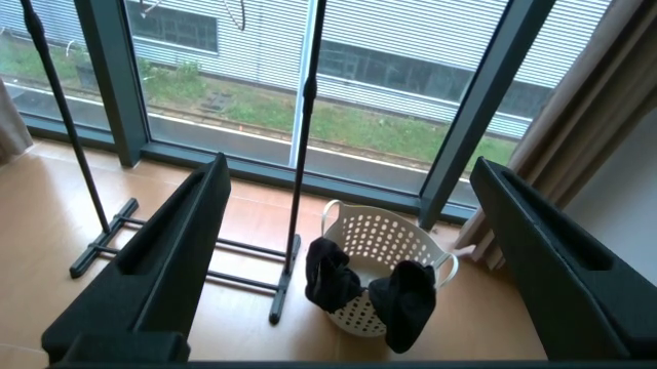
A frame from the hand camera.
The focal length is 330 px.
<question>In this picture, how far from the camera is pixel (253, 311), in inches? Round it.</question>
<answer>Its depth is about 47 inches.</answer>
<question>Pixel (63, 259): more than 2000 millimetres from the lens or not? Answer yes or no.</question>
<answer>no</answer>
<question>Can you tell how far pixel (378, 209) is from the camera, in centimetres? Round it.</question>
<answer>Its depth is about 127 centimetres.</answer>
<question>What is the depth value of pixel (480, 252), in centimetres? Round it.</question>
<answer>152 centimetres from the camera.</answer>
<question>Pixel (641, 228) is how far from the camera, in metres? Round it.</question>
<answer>It's 1.03 metres away.</answer>
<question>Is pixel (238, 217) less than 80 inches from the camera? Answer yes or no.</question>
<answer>yes</answer>
